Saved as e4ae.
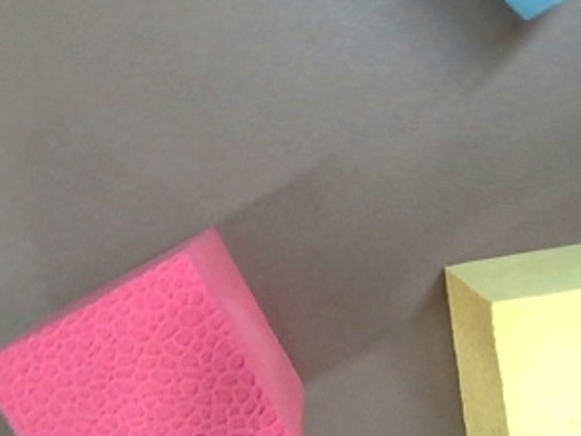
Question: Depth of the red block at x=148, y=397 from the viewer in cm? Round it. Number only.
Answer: 19

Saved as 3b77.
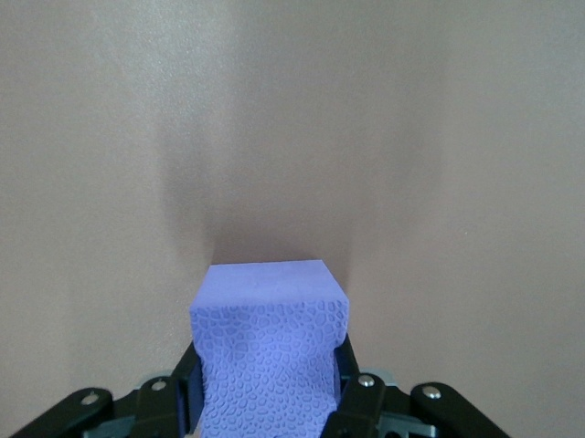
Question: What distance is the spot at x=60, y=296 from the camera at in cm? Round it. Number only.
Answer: 18

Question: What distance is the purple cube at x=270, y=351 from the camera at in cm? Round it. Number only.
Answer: 13

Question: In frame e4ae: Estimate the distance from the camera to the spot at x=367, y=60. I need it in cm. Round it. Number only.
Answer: 24

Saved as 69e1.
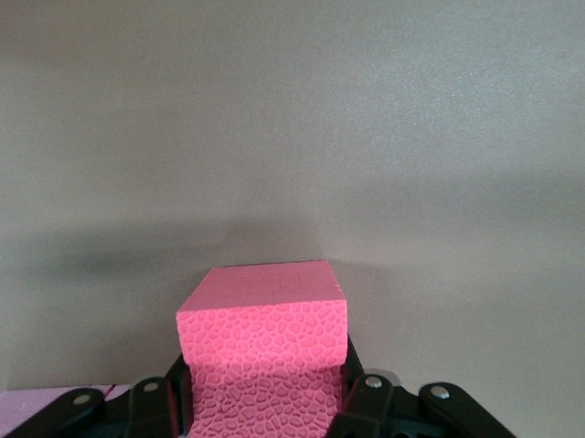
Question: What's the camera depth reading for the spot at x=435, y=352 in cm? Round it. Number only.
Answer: 19

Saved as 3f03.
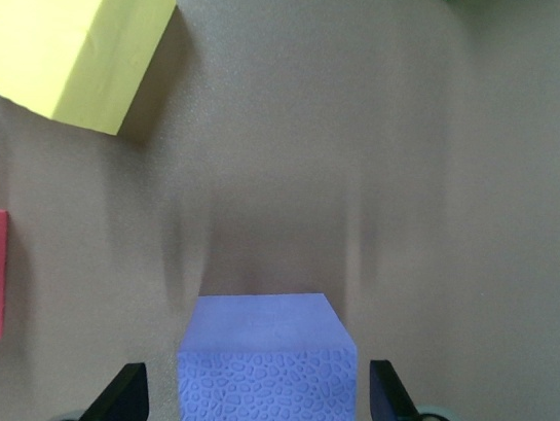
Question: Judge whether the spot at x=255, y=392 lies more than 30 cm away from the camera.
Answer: No

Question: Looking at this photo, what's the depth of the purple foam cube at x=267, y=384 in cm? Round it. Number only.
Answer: 13

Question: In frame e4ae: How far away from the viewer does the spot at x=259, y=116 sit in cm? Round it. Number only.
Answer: 24

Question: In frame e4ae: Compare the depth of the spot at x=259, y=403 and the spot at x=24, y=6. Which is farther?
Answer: spot at x=24, y=6

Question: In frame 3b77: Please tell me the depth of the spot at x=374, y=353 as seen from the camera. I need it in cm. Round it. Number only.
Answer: 21

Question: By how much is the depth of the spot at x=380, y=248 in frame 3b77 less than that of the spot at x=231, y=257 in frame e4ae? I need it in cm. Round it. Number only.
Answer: 5

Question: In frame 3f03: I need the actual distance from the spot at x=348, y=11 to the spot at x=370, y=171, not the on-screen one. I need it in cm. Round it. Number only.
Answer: 7

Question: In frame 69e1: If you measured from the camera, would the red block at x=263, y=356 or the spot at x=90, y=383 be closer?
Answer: red block at x=263, y=356

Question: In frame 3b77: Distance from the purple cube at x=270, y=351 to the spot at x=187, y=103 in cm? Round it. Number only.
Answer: 12

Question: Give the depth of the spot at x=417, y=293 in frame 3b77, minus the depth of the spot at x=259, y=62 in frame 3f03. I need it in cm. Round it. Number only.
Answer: 3

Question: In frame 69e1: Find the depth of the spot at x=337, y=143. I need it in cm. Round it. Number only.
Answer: 18

